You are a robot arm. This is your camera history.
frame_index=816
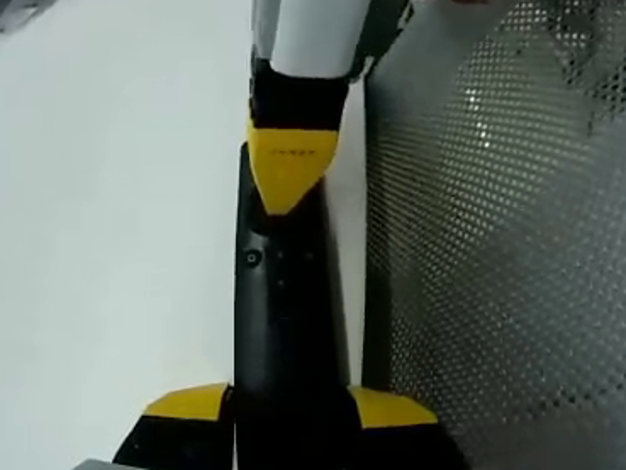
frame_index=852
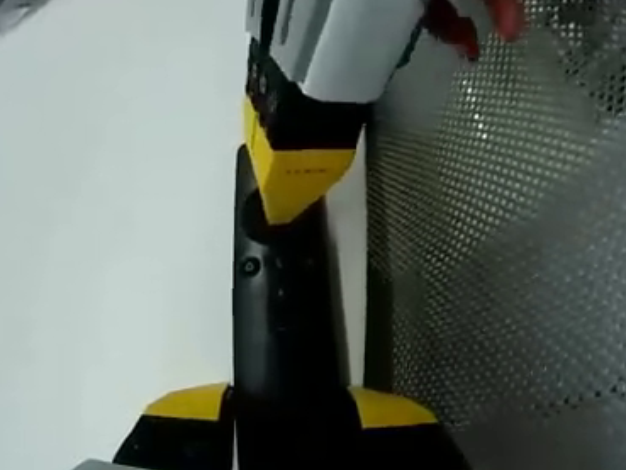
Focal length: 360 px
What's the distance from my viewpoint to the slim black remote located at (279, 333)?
12.0 cm

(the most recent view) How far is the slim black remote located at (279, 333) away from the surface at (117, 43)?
26.7 cm

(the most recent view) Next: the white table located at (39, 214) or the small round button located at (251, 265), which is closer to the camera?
the small round button

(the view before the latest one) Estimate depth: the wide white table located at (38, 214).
15.5 cm

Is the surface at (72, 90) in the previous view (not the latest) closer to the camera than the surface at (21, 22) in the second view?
yes

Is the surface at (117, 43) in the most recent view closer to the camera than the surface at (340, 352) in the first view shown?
no

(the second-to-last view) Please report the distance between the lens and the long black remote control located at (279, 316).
12.8 cm

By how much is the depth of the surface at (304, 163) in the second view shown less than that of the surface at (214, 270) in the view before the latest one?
4.7 cm

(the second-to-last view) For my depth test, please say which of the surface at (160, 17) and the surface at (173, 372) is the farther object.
the surface at (160, 17)

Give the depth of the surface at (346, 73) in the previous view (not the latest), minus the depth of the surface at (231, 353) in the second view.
-4.7 cm

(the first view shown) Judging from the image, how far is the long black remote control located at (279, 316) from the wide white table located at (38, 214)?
14.6 cm

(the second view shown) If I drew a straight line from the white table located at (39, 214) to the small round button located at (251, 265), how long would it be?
12.8 cm

